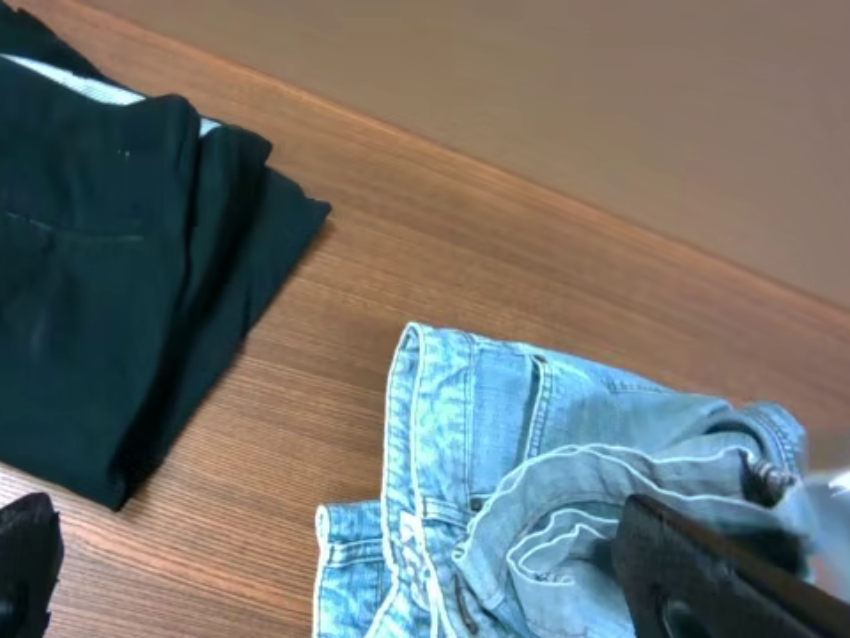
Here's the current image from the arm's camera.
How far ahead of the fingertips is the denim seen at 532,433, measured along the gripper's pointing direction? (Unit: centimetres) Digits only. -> 22.2
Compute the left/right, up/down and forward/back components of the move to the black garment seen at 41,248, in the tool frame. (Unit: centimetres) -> left by 17.6; down by 3.7; forward by 24.6
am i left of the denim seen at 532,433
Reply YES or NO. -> YES
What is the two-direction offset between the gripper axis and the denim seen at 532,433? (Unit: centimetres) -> right by 11.9; down by 15.0
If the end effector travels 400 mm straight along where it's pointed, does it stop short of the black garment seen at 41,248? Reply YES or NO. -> NO
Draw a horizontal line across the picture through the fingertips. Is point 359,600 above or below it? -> below
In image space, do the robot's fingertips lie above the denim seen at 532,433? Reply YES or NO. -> NO
